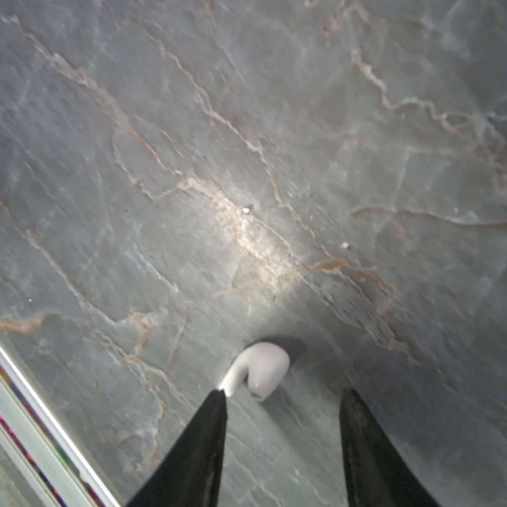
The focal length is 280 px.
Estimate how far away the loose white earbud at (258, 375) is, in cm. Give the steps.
Real span ≈ 1.7 cm
Endpoints: (234, 359), (276, 387)
Span in the image = √((276 − 234)² + (387 − 359)²) = 50 px
Depth = focal length × real span / span in the image = 280 × 1.7 / 50 = 9.5 cm
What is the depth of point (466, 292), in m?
0.079
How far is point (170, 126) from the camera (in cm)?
9.7
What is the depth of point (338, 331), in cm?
9.2
